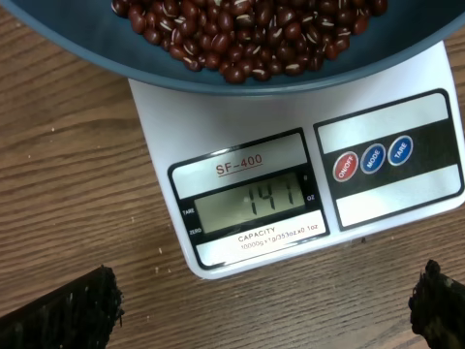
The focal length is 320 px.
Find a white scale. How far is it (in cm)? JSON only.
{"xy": [294, 173], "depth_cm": 15.5}
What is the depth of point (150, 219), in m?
0.172
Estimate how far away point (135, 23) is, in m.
0.122
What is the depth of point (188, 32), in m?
0.121
